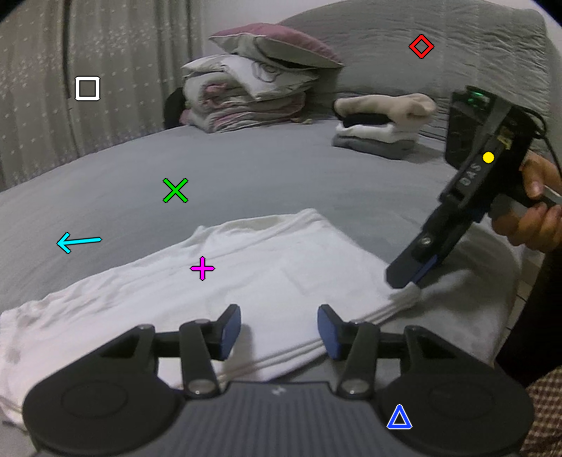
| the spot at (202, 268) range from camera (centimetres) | 23.0 |
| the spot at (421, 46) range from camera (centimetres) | 63.4 |
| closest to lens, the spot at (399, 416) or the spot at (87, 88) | spot at (399, 416) |
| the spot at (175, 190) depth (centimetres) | 42.6 |
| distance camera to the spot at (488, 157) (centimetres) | 13.1 |
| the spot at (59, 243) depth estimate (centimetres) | 29.5 |
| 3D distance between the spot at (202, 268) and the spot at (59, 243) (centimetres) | 27.4 |
